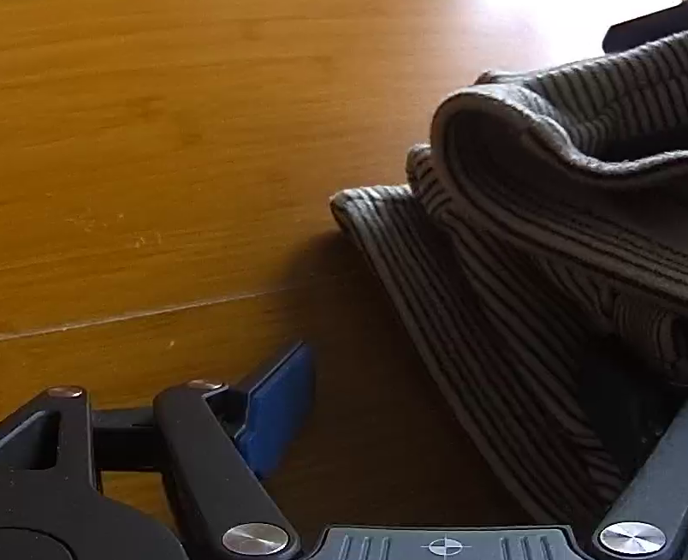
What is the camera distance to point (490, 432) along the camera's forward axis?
0.493ft

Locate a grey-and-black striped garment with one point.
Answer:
[612,190]

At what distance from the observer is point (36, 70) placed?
0.265 metres

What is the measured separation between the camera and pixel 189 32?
303 mm

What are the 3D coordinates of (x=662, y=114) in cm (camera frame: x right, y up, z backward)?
(8.5, 4.3, -15.2)

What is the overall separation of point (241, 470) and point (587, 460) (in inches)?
3.54

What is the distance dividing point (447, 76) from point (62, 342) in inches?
8.59

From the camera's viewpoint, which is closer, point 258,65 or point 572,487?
point 572,487

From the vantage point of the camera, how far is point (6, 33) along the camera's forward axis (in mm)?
286

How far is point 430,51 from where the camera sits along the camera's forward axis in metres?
0.316

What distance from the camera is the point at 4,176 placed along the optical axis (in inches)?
8.51

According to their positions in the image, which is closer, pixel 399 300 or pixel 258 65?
pixel 399 300

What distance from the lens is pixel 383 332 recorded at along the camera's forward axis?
0.189 metres

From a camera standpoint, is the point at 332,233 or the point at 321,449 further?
the point at 332,233

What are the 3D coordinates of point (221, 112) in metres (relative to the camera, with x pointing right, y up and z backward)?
(-0.052, 0.068, -0.258)

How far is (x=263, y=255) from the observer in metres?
0.207

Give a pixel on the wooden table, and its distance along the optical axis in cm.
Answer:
(98, 113), 24.9 cm

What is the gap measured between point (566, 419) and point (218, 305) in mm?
105

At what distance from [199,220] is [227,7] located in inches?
6.70
